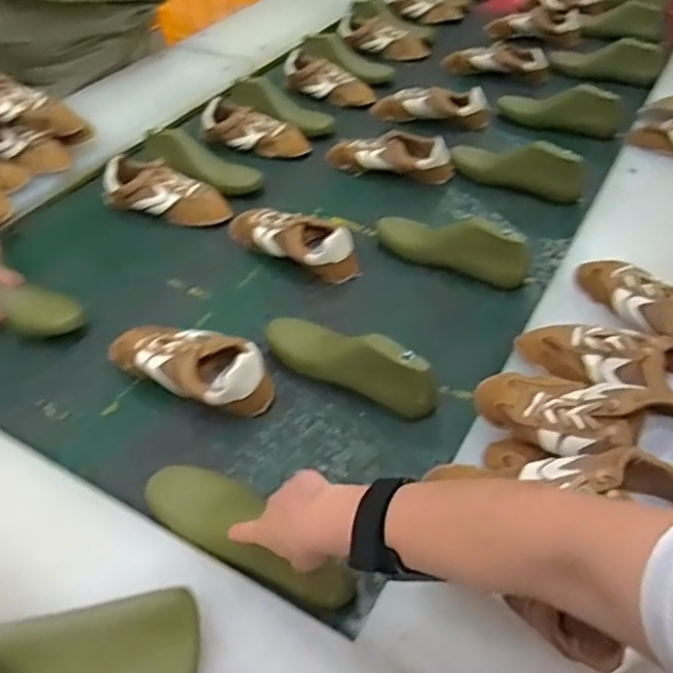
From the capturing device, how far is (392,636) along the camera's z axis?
576 millimetres

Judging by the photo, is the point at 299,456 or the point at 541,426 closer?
the point at 541,426

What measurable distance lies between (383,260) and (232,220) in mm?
266

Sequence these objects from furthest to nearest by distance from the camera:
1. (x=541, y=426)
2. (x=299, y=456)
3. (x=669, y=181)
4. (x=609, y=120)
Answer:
(x=609, y=120) > (x=669, y=181) > (x=299, y=456) > (x=541, y=426)

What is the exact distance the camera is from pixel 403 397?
2.525 ft

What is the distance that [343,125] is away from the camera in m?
1.40

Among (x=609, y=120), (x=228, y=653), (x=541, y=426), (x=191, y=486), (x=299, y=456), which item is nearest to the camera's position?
(x=228, y=653)

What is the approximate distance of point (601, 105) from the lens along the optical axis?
123.5cm

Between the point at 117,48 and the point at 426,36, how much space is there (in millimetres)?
768

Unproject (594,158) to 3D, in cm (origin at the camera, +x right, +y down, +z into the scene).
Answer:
(54.0, -37.4, 132.7)

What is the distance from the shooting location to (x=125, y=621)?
1.706 feet

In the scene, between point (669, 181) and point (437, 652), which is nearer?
point (437, 652)

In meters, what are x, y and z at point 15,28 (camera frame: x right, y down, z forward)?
(-0.662, -0.634, 1.312)

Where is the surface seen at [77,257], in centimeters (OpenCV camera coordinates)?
(-42.2, -13.0, 103.8)

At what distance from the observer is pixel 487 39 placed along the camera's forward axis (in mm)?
1719

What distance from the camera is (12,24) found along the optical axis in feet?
4.27

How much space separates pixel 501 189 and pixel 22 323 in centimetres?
83.2

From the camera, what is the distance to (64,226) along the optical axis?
1097 millimetres

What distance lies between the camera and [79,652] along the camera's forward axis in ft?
1.64

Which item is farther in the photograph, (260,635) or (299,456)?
(299,456)

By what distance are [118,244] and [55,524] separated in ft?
1.79

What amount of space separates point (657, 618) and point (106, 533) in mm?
528

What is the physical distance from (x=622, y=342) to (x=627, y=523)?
17.49 inches
